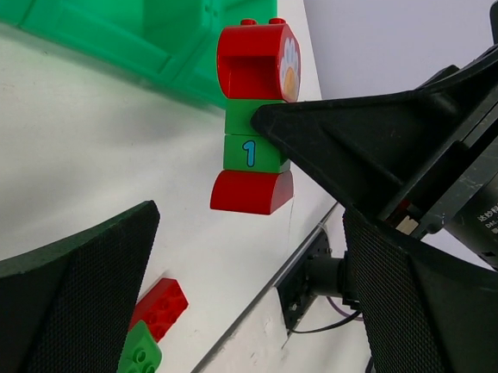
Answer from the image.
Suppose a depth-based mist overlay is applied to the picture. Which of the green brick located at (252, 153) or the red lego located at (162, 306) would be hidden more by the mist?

the red lego

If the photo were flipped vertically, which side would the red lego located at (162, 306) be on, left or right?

left

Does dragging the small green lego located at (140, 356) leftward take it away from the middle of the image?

yes

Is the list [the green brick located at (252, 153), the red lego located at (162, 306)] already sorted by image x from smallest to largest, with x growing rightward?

no

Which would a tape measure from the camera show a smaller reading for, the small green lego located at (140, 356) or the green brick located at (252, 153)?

the green brick

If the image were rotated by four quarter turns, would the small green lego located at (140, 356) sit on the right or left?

left

